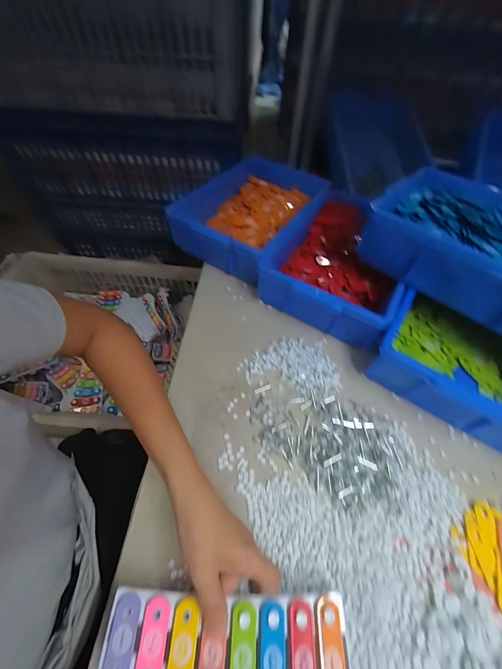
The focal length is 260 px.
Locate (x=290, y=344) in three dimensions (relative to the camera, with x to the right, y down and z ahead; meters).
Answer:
(0.072, 0.019, 0.469)

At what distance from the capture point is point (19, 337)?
25.6cm

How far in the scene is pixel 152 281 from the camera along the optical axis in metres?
1.049

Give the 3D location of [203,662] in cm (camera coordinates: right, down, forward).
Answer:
(-4.3, 29.5, 23.2)

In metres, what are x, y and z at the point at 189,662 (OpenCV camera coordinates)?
(-0.055, 0.292, 0.230)

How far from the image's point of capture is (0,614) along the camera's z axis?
0.727ft

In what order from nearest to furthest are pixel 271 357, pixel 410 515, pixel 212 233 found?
pixel 410 515 < pixel 271 357 < pixel 212 233

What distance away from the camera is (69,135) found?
0.815 metres

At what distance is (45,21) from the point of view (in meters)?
0.640

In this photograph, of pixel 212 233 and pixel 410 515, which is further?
pixel 212 233

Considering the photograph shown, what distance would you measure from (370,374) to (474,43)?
1.207m

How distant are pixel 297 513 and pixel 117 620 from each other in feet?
0.674

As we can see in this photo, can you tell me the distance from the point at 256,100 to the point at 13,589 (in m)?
1.667

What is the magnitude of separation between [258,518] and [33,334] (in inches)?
13.05

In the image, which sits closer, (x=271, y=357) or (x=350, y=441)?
(x=350, y=441)

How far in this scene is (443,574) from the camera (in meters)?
0.298

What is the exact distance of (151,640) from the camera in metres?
0.237

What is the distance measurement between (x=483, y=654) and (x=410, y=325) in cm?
41.0

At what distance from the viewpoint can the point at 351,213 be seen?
1.865ft

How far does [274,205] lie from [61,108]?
2.357 ft

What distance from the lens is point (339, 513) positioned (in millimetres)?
327

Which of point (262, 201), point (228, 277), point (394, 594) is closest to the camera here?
point (394, 594)

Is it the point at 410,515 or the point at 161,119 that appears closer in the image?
the point at 410,515
